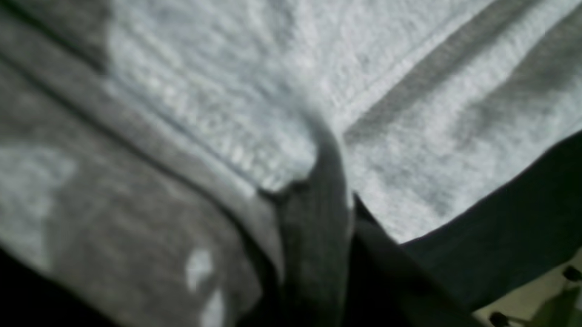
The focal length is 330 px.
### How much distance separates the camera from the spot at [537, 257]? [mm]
210 millimetres from the camera.

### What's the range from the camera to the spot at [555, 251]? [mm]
About 212 millimetres from the camera.

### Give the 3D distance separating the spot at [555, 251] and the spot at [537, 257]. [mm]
roughly 13 millimetres

